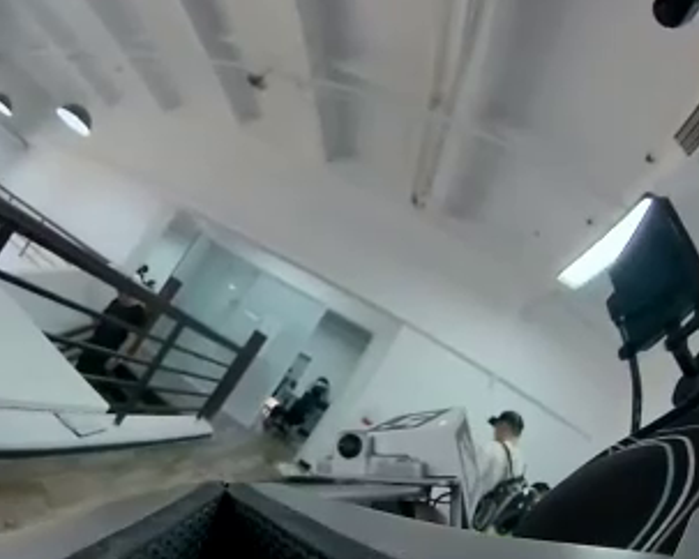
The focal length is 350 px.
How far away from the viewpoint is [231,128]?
5365 mm

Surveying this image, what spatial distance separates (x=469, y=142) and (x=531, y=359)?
2.455 metres

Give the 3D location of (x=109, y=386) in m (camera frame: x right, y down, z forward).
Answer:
(-1.580, 0.732, 1.899)

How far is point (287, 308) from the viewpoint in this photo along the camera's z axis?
645.6 cm

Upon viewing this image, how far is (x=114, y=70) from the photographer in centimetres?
469.0

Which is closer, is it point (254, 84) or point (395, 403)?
point (254, 84)

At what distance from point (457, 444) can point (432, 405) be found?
400.9 cm

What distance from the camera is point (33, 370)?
559 mm

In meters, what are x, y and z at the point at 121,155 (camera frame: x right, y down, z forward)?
(-3.913, -2.393, 5.249)

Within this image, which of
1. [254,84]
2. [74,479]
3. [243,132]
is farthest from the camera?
[243,132]

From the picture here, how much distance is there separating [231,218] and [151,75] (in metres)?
2.971

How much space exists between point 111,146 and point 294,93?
12.329 ft

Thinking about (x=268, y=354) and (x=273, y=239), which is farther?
(x=268, y=354)

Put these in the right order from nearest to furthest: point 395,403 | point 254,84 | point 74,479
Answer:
point 74,479
point 254,84
point 395,403

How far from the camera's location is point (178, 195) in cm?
489.1

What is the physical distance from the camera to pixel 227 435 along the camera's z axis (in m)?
4.395

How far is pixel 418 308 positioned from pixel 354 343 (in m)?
2.589

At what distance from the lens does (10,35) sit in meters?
3.730

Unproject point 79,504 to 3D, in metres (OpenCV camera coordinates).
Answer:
(-1.287, 1.175, 1.189)

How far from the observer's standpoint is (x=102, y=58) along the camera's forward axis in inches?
175.45

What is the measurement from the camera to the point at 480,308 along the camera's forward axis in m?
4.345

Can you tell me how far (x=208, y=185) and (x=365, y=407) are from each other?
3.817 m

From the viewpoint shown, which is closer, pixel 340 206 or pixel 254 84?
pixel 254 84
